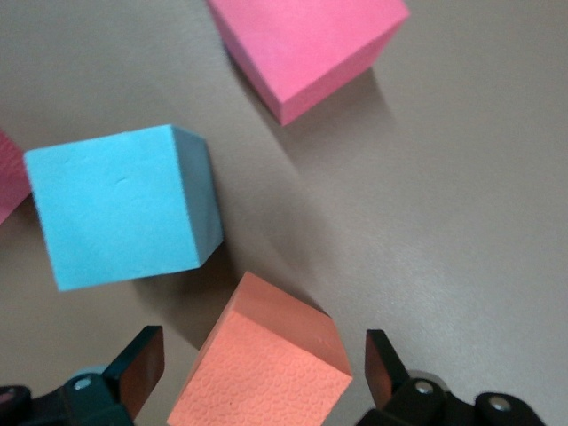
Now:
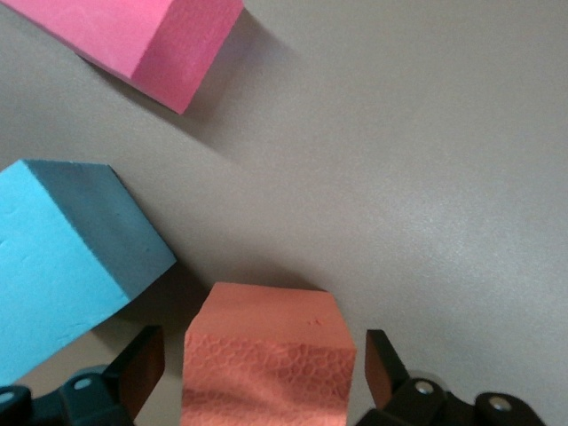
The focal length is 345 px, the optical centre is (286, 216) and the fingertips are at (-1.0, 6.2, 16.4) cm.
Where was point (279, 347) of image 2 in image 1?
[295, 352]
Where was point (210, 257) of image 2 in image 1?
[250, 249]
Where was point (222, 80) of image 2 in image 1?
[326, 114]
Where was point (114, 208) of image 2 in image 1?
[202, 180]
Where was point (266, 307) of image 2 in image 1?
[285, 312]
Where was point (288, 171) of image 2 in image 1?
[345, 210]
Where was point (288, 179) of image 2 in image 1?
[342, 216]
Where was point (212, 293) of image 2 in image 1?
[244, 279]
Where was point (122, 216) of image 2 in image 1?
[204, 190]
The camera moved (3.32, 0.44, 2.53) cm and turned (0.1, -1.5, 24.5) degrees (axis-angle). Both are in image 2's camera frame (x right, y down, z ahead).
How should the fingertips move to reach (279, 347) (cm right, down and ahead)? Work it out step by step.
Same point in image 1: (295, 352)
Lens distortion: small
Corrected for the turn = (295, 352) rotated by (-0.1, 1.5, -24.5) degrees = (360, 335)
Disparity in x = 360 − 279 = 81 px
Pixels from centre = 360 − 286 = 74 px
Depth = (focal length × move right − pixels from centre × move ahead) / disparity = (345 × 3.32 − 74 × 2.53) / 81 = (1145.4 − 187.22) / 81 = 958.18 / 81 = 11.8 cm
Right of the camera = (x − centre x) × depth / focal length = (279 − 286) × 11.8 / 345 = -0.2 cm
Down from the camera = (y − centre y) × depth / focal length = (347 − 216) × 11.8 / 345 = 4.5 cm
From the fingertips = (right, down, depth) − fingertips = (-0.2, 4.5, 11.8) − (-1.0, 6.2, 16.4) = (0.8, -1.7, -4.6) cm
Is that point where the fingertips would close? no
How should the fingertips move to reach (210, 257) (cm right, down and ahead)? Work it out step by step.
Same point in image 1: (250, 249)
Lens distortion: small
Corrected for the turn = (250, 249) rotated by (-0.1, 1.5, -24.5) degrees = (276, 260)
Disparity in x = 276 − 210 = 66 px
Pixels from centre = 276 − 286 = -10 px
Depth = (focal length × move right − pixels from centre × move ahead) / disparity = (345 × 3.32 − (-10) × 2.53) / 66 = (1145.4 − (-25.3)) / 66 = 1170.7 / 66 = 17.7 cm
Right of the camera = (x − centre x) × depth / focal length = (210 − 286) × 17.7 / 345 = -3.9 cm
Down from the camera = (y − centre y) × depth / focal length = (257 − 216) × 17.7 / 345 = 2.1 cm
From the fingertips = (right, down, depth) − fingertips = (-3.9, 2.1, 17.7) − (-1.0, 6.2, 16.4) = (-2.9, -4.1, 1.3) cm
Is that point where the fingertips would close? no
